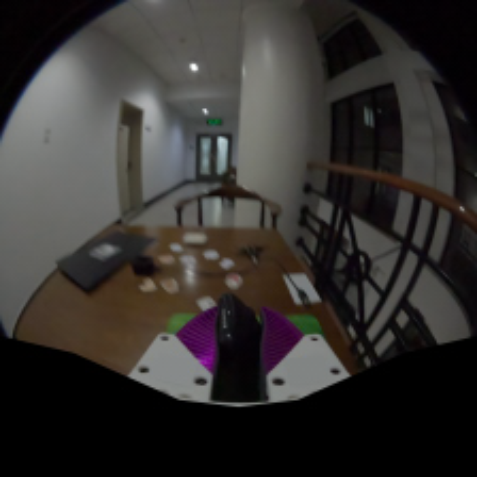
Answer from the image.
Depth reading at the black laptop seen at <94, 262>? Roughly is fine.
It's roughly 39 centimeters from the lens.

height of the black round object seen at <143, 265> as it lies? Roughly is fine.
Its top is 3 centimeters up.

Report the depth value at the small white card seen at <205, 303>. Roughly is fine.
Estimated at 34 centimeters.

